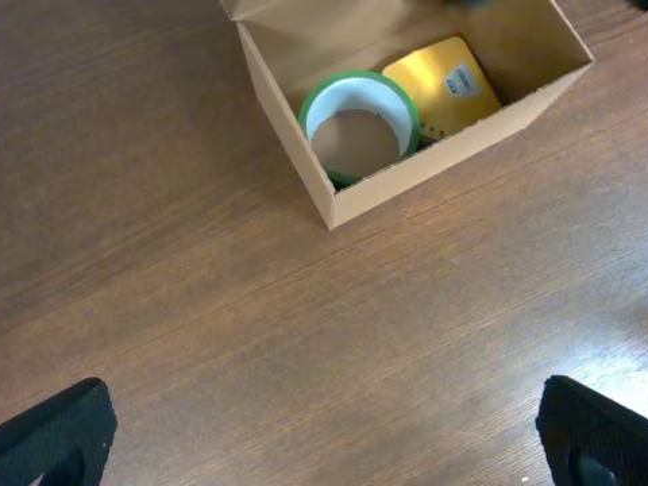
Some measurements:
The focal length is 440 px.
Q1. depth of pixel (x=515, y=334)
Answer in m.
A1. 0.347 m

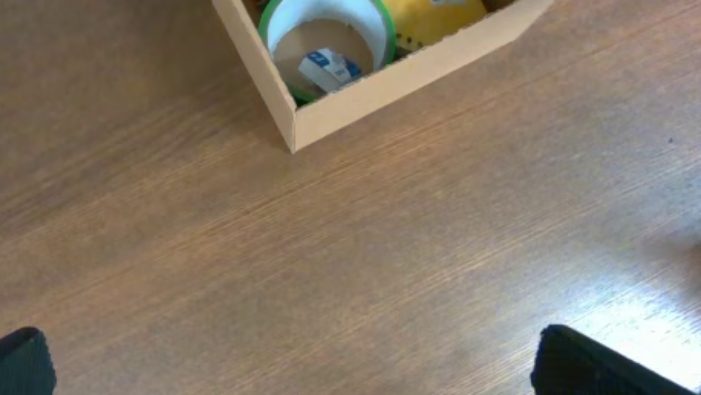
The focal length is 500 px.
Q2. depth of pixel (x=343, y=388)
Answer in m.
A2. 0.344 m

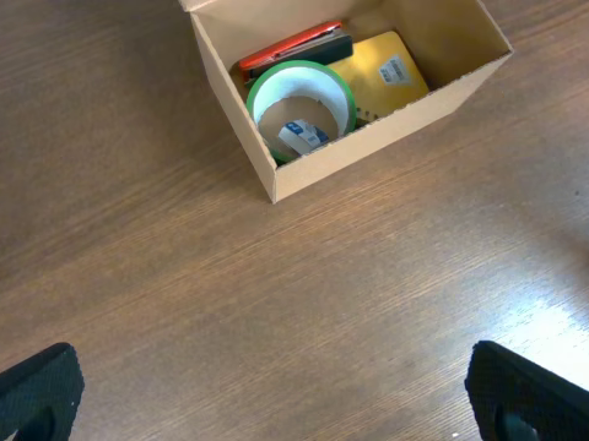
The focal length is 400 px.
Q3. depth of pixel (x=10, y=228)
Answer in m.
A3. 0.345 m

